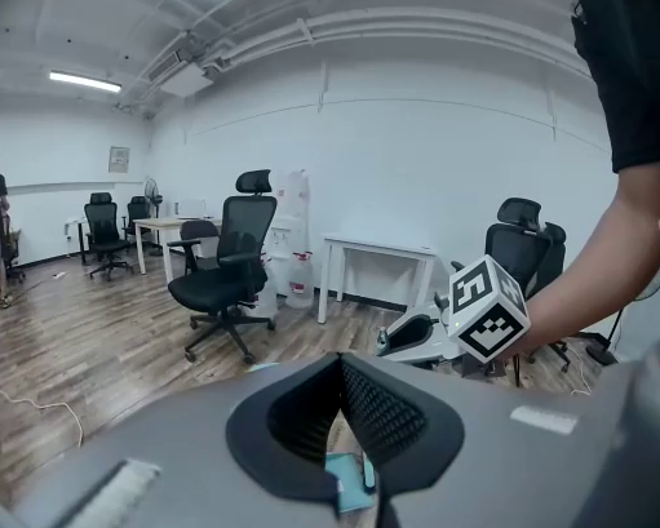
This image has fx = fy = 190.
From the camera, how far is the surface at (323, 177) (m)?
1.93 meters
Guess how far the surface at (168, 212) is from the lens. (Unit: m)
3.01 meters
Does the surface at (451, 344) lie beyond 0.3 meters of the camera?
no
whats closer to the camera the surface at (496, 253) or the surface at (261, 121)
the surface at (496, 253)
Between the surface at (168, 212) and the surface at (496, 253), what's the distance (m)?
4.65 meters
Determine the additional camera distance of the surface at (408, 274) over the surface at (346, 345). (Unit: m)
0.47 meters
